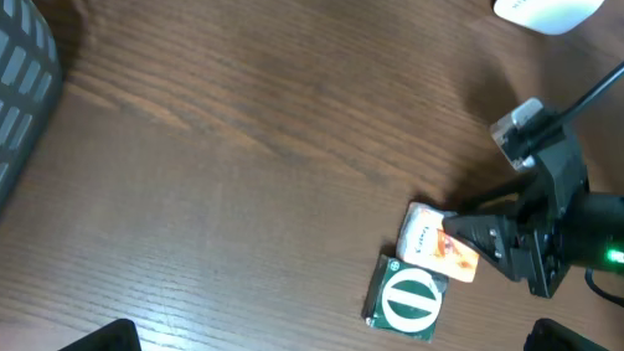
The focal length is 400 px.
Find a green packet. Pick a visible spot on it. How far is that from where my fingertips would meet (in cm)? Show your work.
Where the fingertips would meet: pixel (325, 343), depth ≈ 9.5 cm
Green packet: pixel (407, 290), depth ≈ 35.4 cm
Forward = object depth - fingertip depth = 35.4 - 9.5 = 25.9 cm
Right of the fingertips ≈ 6.9 cm
Down from the fingertips ≈ 4.5 cm
Straight-line distance = sqrt(forward^2 + right^2 + down^2) = sqrt(25.9^2 + 6.9^2 + 4.5^2) = 27.2 cm
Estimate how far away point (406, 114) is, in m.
0.39
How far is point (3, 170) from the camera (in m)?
0.29
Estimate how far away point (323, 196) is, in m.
0.36
